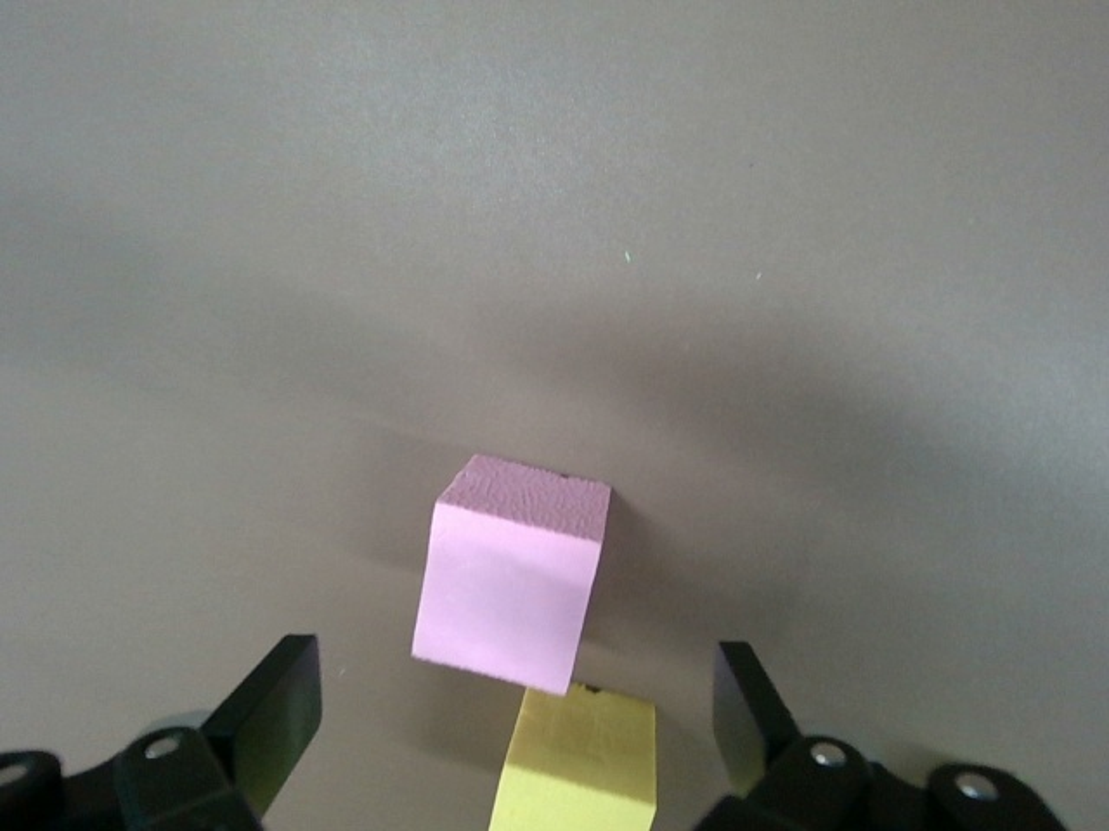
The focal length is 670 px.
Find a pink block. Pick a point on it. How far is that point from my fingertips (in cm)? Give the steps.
Where the fingertips would meet: pixel (517, 676), depth ≈ 16.4 cm
Pink block: pixel (517, 528), depth ≈ 23.5 cm
Forward = object depth − fingertip depth = 23.5 − 16.4 = 7.1 cm
Right of the fingertips ≈ -0.5 cm
Down from the fingertips ≈ -2.5 cm
Distance = √(forward² + right² + down²) = √(7.1² + (-0.5)² + (-2.5)²) = 7.5 cm
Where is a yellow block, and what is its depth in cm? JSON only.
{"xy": [579, 766], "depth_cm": 26.1}
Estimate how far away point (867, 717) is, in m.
0.297
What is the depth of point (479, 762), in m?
0.327
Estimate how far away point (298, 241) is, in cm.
27.9
